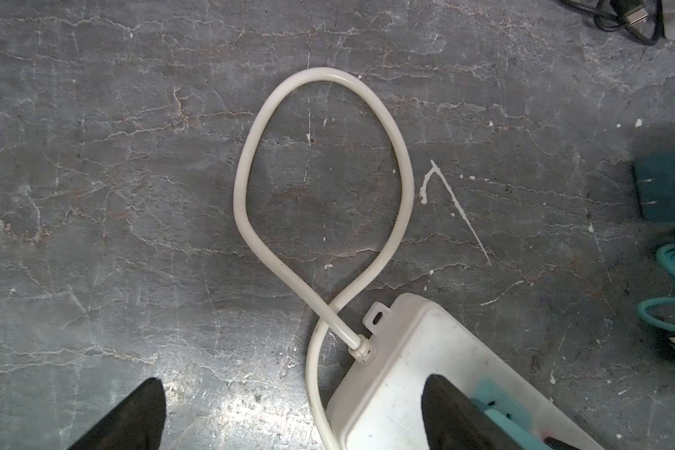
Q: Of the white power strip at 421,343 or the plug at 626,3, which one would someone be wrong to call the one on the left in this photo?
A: The plug
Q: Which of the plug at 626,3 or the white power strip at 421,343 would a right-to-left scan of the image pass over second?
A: The white power strip
